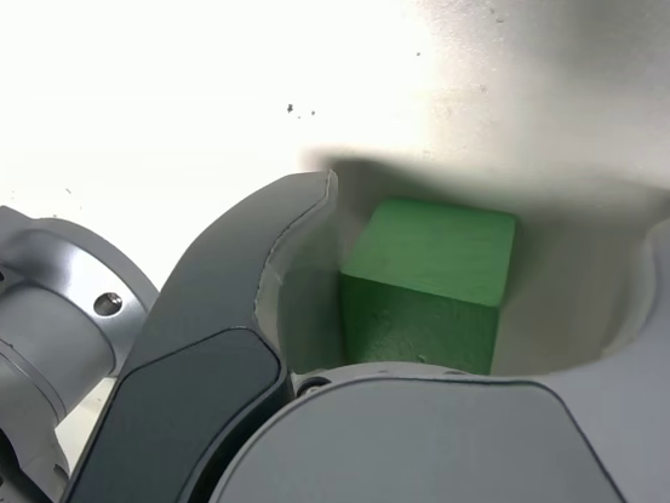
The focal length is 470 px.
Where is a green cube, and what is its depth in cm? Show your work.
Pixel: (425, 270)
Edges: (341, 276), (502, 297)
Size in the image = sqrt((502 - 341)**2 + (297 - 276)**2) = 162 px
Physical size ~ 3.8 cm
Distance = focal length * physical size / size in the image = 470 * 3.8 / 162 = 11.0 cm
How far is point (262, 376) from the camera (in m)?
0.067
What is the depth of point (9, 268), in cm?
22.1
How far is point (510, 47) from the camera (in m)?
0.111
